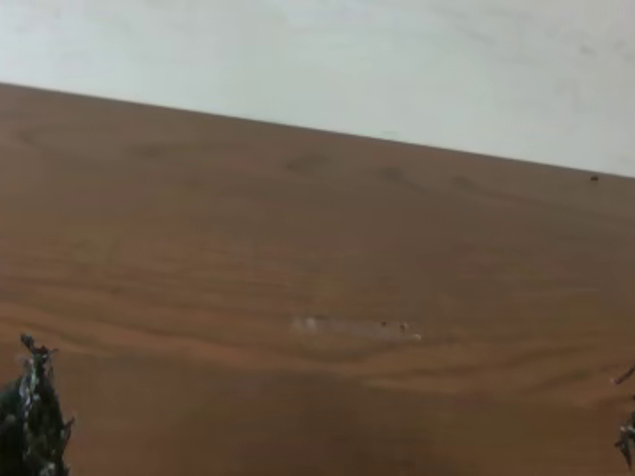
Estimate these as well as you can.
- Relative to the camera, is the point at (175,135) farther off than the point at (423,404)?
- yes
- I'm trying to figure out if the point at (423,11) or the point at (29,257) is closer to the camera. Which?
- the point at (29,257)
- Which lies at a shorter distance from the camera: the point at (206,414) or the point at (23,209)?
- the point at (206,414)
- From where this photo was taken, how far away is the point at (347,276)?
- 40.5 centimeters
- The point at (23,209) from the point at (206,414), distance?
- 22.7 centimeters
